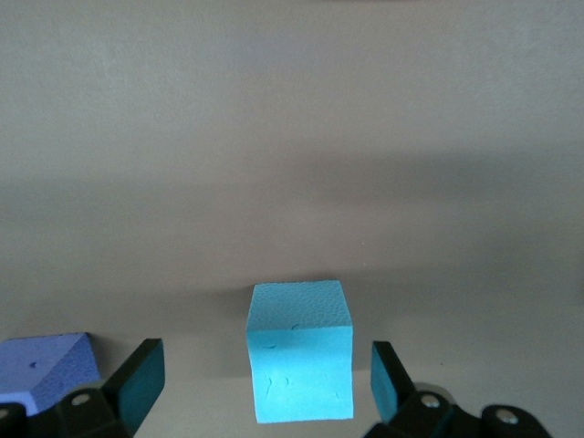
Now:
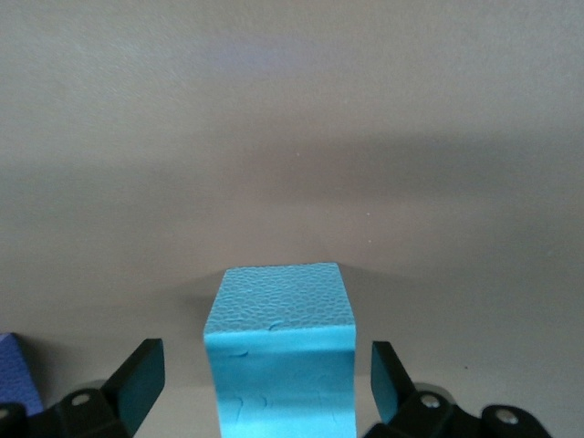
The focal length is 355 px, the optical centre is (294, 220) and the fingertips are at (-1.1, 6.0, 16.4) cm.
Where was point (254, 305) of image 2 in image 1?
[279, 311]
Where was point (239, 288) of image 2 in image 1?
[267, 299]
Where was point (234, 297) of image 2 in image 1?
[263, 305]
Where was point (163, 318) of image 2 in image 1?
[205, 321]
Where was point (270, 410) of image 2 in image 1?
[291, 388]
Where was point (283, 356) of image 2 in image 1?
[301, 348]
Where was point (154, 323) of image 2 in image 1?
[198, 324]
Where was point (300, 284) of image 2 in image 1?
[312, 296]
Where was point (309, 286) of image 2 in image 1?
[319, 298]
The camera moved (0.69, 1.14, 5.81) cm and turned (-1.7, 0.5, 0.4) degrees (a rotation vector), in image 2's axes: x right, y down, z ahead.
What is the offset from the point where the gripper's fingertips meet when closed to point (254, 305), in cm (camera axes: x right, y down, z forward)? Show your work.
Match in image 1: (279, 311)
Lens distortion: small
Without the rotation = (279, 311) rotated by (1.7, -0.5, -0.4) degrees = (277, 300)
Shift in x = 277 - 254 = 23 px
Pixels from centre = 277 - 294 = -17 px
Depth = (focal length * move right - pixels from centre * move ahead) / shift = (355 * 0.69 - (-17) * 5.81) / 23 = (244.95 - (-98.77)) / 23 = 343.72 / 23 = 14.9 cm
Right of the camera = (x - centre x) * depth / focal length = (254 - 294) * 14.9 / 355 = -1.7 cm
Down from the camera = (y - centre y) * depth / focal length = (305 - 220) * 14.9 / 355 = 3.6 cm
Offset = (right, down, depth) - fingertips = (-1.7, 3.6, 14.9) - (-1.1, 6.0, 16.4) = (-0.6, -2.4, -1.5) cm
Would the fingertips close on that exact spot? no
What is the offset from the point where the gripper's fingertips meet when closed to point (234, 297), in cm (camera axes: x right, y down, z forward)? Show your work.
Match in image 1: (263, 305)
Lens distortion: small
Without the rotation = (263, 305) rotated by (1.7, -0.5, -0.4) degrees = (261, 294)
Shift in x = 261 - 234 = 27 px
Pixels from centre = 261 - 294 = -33 px
Depth = (focal length * move right - pixels from centre * move ahead) / shift = (355 * 0.69 - (-33) * 5.81) / 27 = (244.95 - (-191.73)) / 27 = 436.68 / 27 = 16.2 cm
Right of the camera = (x - centre x) * depth / focal length = (234 - 294) * 16.2 / 355 = -2.7 cm
Down from the camera = (y - centre y) * depth / focal length = (297 - 220) * 16.2 / 355 = 3.5 cm
Offset = (right, down, depth) - fingertips = (-2.7, 3.5, 16.2) - (-1.1, 6.0, 16.4) = (-1.6, -2.5, -0.2) cm
Would the fingertips close on that exact spot? no
